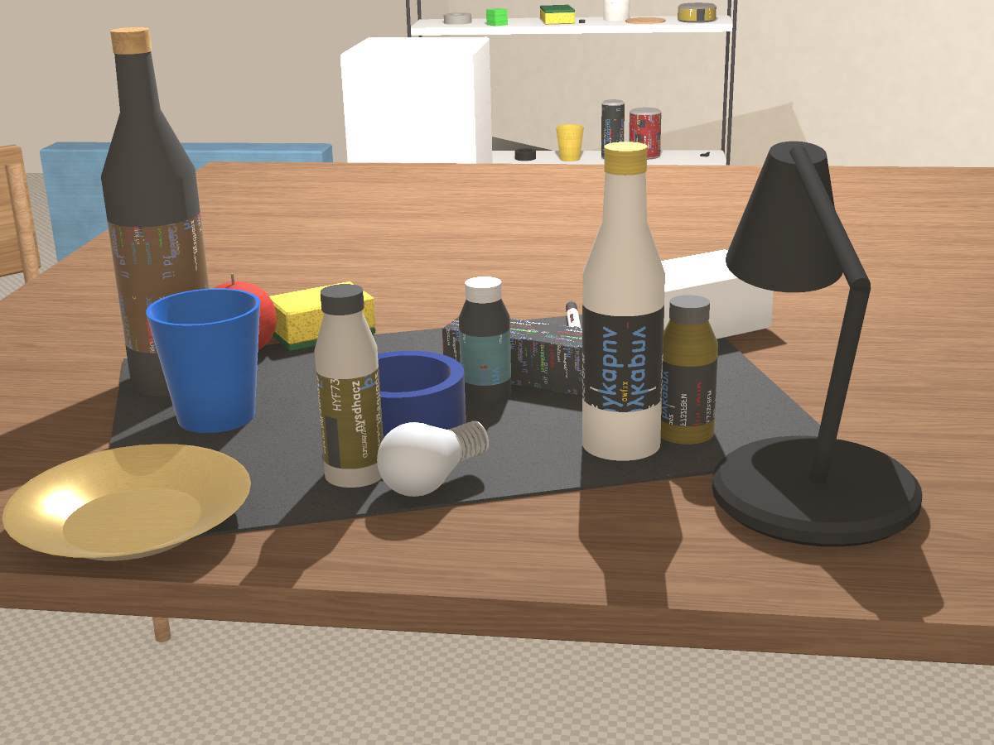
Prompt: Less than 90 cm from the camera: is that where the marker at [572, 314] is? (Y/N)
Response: N

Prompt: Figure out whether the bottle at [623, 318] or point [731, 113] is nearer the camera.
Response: The bottle at [623, 318]

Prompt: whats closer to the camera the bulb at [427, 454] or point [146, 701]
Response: The bulb at [427, 454]

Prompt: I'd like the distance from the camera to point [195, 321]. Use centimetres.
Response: 104.0 cm

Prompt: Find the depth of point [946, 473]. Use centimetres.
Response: 91.9 cm

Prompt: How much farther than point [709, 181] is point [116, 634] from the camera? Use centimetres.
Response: 58.3 cm

